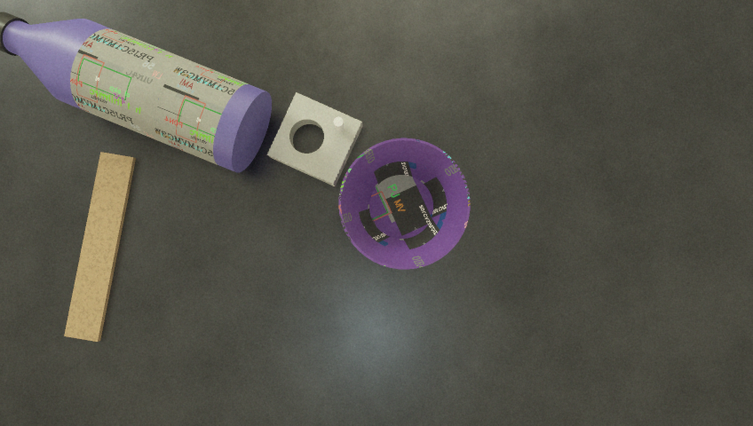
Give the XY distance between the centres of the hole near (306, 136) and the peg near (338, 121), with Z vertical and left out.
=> 2.8 cm
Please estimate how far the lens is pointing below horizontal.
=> 87 deg
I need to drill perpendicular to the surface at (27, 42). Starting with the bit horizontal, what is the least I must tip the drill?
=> 63 deg
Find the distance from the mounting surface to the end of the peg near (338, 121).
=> 1.9 cm
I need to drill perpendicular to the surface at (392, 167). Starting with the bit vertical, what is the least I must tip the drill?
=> 60 deg
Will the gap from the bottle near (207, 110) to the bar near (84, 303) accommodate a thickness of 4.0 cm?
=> No
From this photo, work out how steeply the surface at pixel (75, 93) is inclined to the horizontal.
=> 49 deg
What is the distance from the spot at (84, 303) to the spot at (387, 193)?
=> 26.9 cm
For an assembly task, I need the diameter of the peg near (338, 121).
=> 0.8 cm
